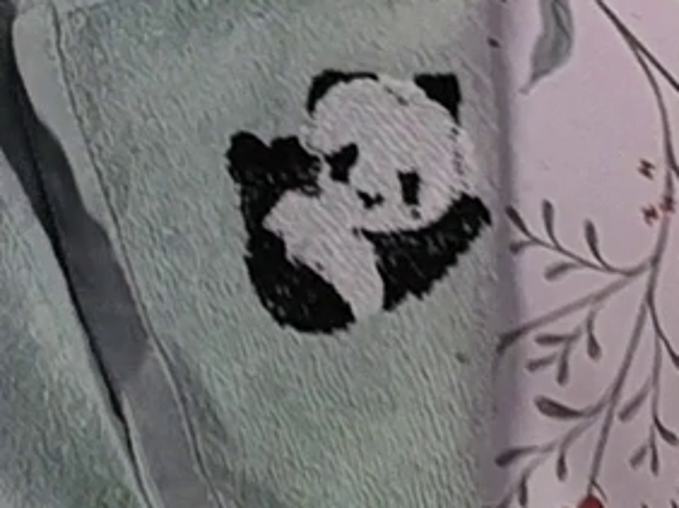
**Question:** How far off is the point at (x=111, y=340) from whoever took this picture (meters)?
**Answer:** Estimated at 0.181 m.

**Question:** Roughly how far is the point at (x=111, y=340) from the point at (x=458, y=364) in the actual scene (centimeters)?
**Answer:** ~7.8 cm

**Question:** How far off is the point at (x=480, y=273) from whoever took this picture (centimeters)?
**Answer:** The camera is 17.8 cm from the point at (x=480, y=273).

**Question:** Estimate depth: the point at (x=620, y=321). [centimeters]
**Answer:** Maybe 18.5 cm.

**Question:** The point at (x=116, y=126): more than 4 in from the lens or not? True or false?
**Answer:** true

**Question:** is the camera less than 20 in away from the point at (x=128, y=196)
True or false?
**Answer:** true

